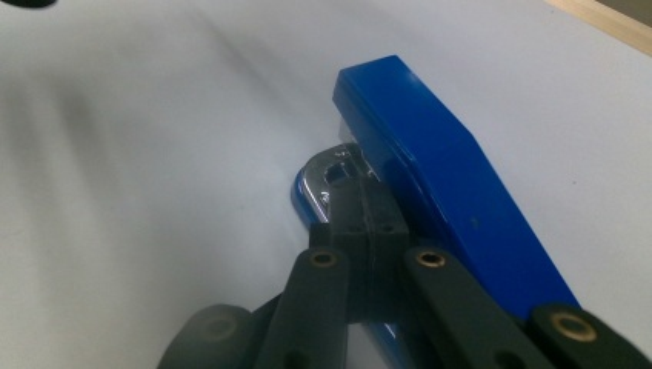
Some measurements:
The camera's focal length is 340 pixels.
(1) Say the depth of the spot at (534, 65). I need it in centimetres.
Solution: 21.3
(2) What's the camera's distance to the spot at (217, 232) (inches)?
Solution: 5.3
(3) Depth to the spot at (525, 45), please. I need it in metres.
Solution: 0.226
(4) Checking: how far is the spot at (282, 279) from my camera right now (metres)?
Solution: 0.124
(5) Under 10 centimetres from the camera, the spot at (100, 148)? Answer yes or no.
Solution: No
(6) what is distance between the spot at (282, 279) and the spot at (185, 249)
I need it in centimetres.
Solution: 4.0
